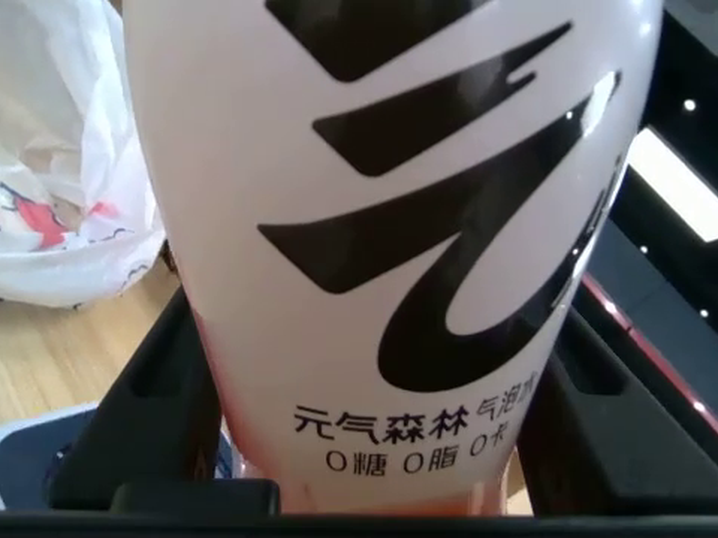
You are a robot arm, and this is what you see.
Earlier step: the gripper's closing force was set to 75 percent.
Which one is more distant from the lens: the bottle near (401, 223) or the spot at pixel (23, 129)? spot at pixel (23, 129)
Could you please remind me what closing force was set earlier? The closing force was set to 75 percent.
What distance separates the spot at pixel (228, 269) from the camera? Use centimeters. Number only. 6.0
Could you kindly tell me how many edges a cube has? Twelve edges
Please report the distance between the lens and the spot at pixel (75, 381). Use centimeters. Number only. 23.9
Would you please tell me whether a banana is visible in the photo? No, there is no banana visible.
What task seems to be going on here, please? Gripping a drink container
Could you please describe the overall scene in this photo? A white and pinkish drink container with bold black lettering fills the middle of the view, close to dark gripper parts. A crumpled white plastic bag rests on a light wood-look surface at the left. On the right there is a dark background with bright lights.
